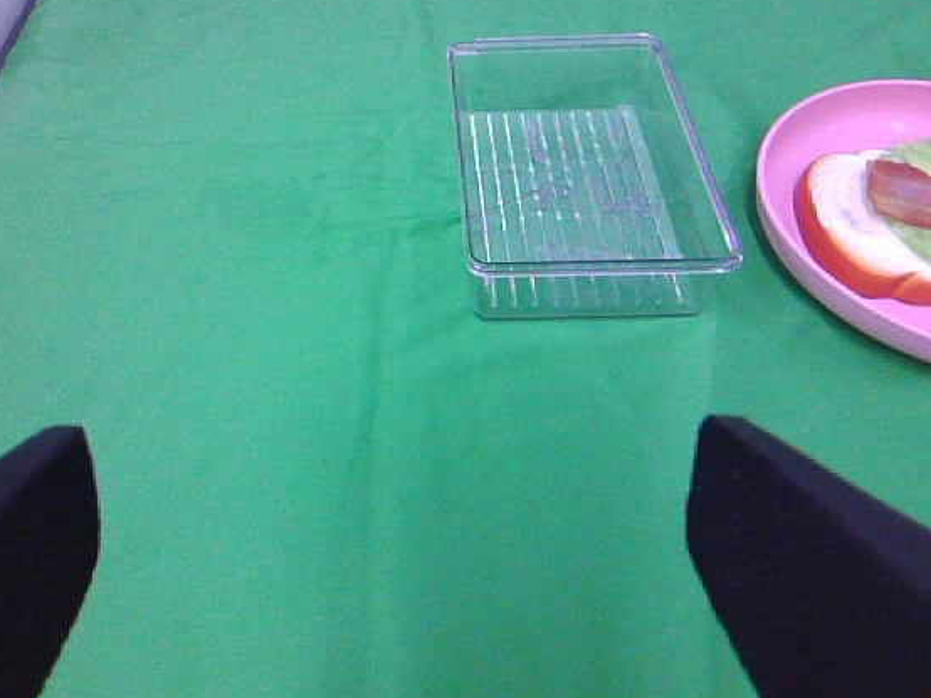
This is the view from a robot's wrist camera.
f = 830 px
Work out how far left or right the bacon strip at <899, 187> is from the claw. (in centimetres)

right: 28.3 centimeters

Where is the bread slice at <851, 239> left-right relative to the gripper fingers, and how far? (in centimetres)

right: 24.9 centimeters

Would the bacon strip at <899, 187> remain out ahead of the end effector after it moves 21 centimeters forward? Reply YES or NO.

YES

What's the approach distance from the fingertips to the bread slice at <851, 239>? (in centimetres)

31.4 centimeters

